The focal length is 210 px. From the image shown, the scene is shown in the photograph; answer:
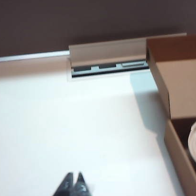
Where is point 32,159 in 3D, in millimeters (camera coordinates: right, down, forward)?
(-124, 117, 414)

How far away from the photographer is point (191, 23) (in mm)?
671

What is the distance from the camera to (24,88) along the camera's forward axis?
23.43 inches

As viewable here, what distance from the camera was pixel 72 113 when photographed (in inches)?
19.93

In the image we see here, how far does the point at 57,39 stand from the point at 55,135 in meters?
0.336

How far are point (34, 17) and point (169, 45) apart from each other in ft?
1.251

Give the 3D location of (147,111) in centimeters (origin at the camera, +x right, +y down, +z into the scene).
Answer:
(11.4, 3.1, 50.0)

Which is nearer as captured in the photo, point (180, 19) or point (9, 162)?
point (9, 162)

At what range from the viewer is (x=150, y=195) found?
35.1 centimetres

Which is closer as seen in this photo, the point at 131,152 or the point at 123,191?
the point at 123,191

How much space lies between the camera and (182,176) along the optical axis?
0.348 metres

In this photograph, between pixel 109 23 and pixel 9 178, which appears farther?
pixel 109 23

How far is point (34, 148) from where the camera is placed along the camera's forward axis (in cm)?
43.3

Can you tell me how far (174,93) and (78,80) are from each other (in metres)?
0.273

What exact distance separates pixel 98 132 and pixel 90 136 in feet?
0.061

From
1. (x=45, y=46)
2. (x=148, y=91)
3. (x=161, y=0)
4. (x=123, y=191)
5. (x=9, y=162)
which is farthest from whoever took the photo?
(x=45, y=46)

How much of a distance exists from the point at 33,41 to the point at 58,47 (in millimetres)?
78

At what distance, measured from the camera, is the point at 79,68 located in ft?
2.161

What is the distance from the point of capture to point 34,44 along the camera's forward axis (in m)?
0.672

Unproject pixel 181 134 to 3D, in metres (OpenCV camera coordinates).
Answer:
(0.160, 0.070, 0.415)

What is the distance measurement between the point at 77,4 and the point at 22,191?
48.5cm

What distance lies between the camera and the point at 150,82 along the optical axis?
58.7 cm

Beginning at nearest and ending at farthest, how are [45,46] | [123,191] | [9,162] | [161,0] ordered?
[123,191] < [9,162] < [161,0] < [45,46]
